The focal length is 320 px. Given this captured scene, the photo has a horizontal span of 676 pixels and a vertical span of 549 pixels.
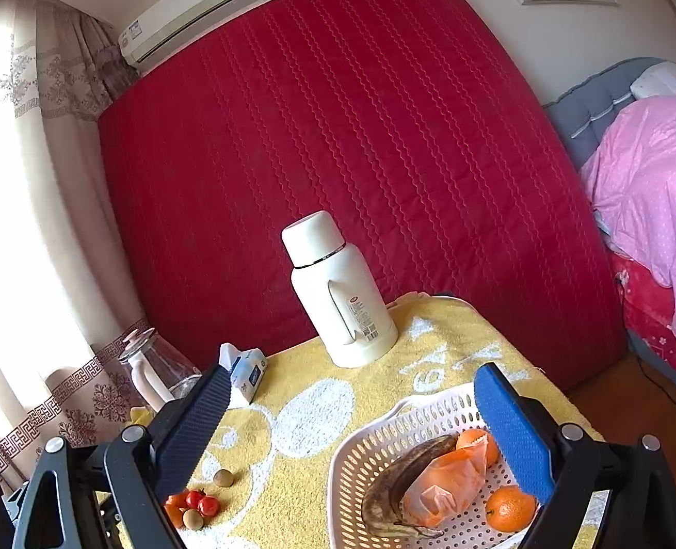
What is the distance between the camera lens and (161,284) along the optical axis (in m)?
1.127

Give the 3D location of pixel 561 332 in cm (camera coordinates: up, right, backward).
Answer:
(-20.1, 77.9, -89.7)

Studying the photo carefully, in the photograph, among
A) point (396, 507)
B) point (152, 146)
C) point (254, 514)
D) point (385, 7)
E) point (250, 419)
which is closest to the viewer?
point (396, 507)

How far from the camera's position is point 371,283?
0.500 m

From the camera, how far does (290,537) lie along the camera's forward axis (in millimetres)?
236

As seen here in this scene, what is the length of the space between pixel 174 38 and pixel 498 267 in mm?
1724

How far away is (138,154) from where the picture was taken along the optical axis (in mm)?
1102

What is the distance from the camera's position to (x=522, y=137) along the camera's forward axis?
89.0 centimetres

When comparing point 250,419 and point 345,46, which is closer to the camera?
point 250,419

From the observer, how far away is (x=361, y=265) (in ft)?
1.603

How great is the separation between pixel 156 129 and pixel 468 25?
1342 millimetres

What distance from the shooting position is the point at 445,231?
961 mm

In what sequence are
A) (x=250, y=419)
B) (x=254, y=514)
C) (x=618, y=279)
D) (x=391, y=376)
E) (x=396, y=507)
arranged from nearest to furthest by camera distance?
1. (x=396, y=507)
2. (x=254, y=514)
3. (x=391, y=376)
4. (x=250, y=419)
5. (x=618, y=279)

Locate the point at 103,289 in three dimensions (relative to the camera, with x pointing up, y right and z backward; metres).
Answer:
(-0.050, -0.875, -0.944)

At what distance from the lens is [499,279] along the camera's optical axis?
931 mm

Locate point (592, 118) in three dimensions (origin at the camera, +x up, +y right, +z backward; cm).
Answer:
(72.8, 116.1, -97.1)

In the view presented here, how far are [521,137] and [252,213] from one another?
3.207 feet

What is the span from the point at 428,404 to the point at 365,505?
108mm

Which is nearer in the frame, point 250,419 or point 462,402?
point 462,402

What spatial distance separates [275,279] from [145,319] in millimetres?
621

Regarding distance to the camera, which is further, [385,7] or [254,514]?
[385,7]

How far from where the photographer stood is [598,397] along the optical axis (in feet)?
2.593

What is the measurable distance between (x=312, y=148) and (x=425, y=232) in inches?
18.42
